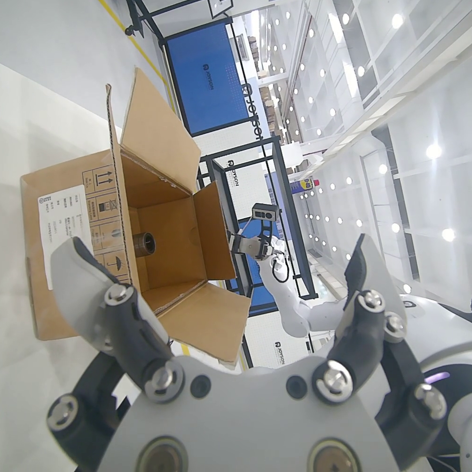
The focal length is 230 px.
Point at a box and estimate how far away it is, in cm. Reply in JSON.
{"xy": [58, 221], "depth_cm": 29.3}
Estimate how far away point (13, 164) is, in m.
0.298
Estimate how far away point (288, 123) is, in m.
5.810
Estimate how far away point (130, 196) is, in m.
0.494
